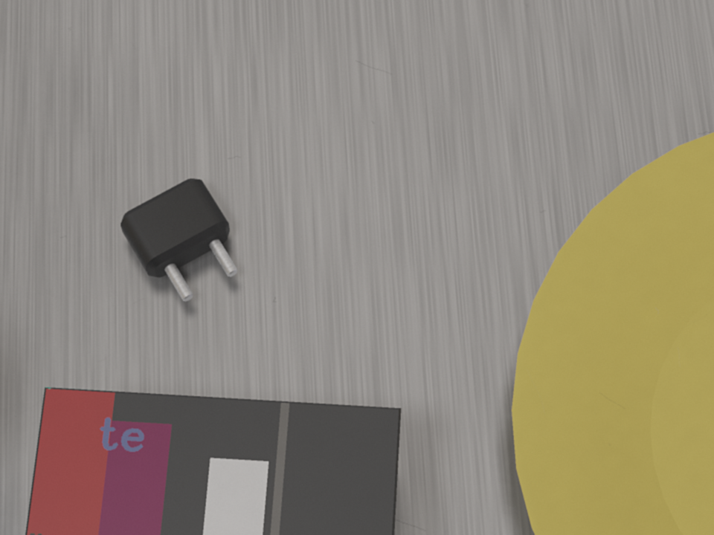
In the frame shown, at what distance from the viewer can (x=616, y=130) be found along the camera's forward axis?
686 millimetres

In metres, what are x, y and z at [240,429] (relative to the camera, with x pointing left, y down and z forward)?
(0.038, 0.052, 0.569)

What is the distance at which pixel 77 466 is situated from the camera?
1.851 feet

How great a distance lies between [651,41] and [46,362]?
0.882 ft

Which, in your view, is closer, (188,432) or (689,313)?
(188,432)

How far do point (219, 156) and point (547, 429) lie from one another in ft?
0.552

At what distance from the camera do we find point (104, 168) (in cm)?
68.0

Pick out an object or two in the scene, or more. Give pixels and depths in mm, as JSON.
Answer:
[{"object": "plug", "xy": [178, 232], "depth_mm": 651}]

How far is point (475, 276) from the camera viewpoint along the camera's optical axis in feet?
2.178

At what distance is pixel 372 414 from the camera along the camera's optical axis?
1.871 ft

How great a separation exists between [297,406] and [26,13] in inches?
9.02

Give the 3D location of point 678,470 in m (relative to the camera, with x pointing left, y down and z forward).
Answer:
(-0.116, 0.073, 0.632)

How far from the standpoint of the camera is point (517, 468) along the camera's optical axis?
612mm

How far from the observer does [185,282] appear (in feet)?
2.141

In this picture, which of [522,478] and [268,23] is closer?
[522,478]

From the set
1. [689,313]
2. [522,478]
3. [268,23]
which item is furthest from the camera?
[268,23]

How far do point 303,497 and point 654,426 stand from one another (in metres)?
0.148

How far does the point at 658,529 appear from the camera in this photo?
24.49 inches
